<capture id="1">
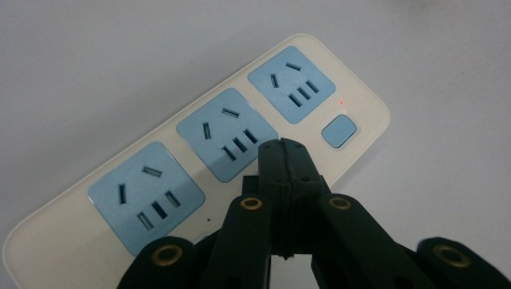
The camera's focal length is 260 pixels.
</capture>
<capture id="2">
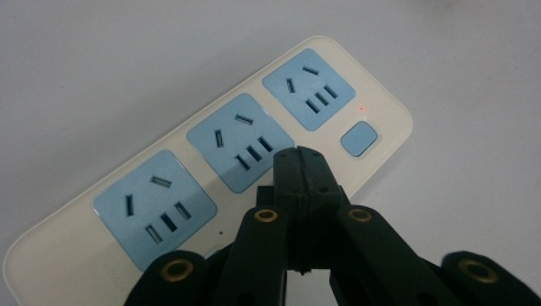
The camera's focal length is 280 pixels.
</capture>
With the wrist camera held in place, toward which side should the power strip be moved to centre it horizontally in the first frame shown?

right

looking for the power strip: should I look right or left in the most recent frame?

left

